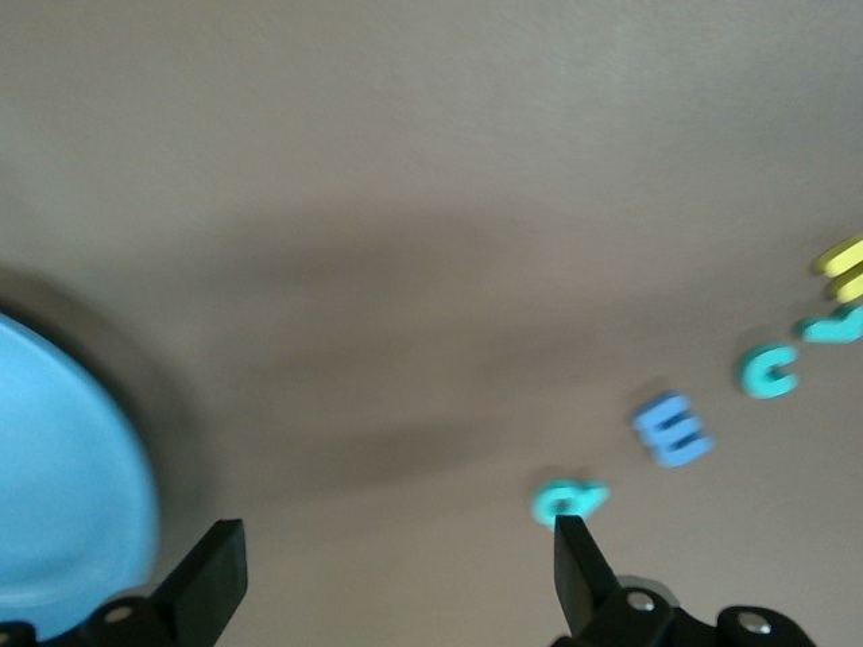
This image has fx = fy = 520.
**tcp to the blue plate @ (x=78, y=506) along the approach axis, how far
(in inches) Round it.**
3 in ahead.

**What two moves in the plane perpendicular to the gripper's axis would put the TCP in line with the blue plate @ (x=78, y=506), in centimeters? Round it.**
You'd move 16 cm left and 3 cm down.

